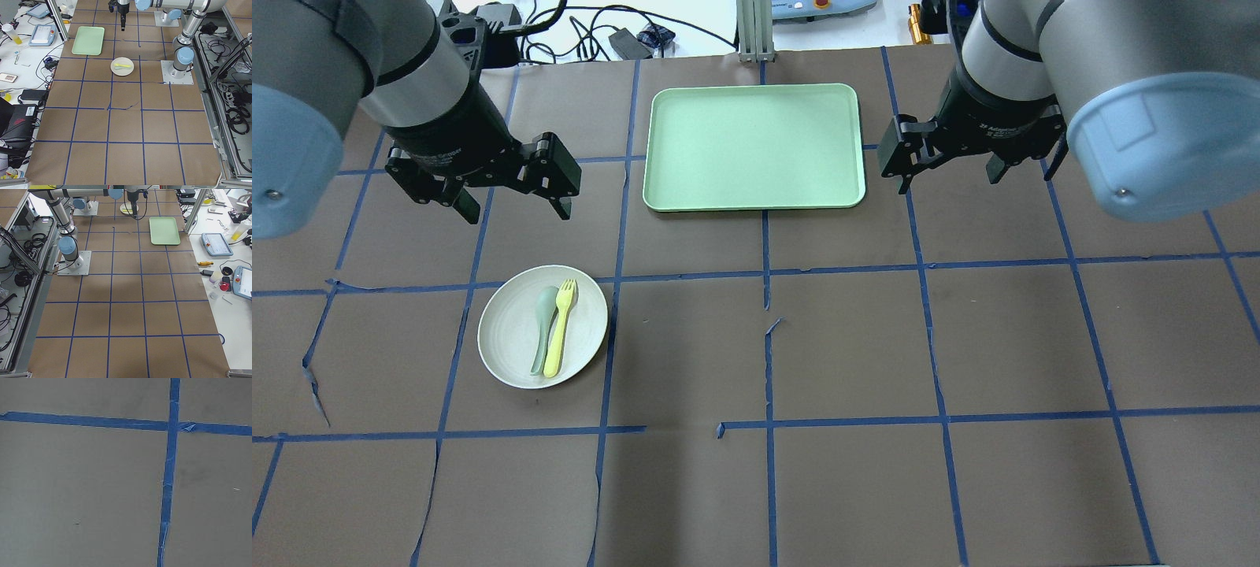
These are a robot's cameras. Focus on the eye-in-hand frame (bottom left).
the point at <98, 493> distance to camera (cm): 47
sensor-to-point at <11, 461> distance (cm): 46
the point at <118, 477> depth estimate (cm): 47
estimated 3D distance, the point at <98, 493> to the point at <11, 461> (cm): 10
